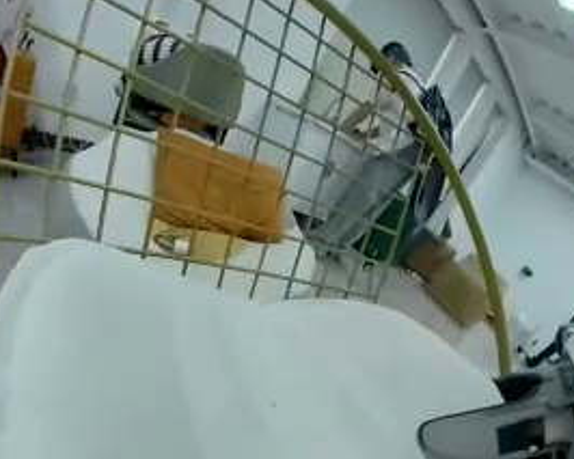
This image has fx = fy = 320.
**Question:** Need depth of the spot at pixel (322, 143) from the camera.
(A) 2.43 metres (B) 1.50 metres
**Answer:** A

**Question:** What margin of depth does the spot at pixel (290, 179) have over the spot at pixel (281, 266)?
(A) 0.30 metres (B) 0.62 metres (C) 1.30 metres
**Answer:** C

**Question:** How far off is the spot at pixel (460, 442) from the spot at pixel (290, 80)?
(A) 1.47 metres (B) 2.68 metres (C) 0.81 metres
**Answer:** B

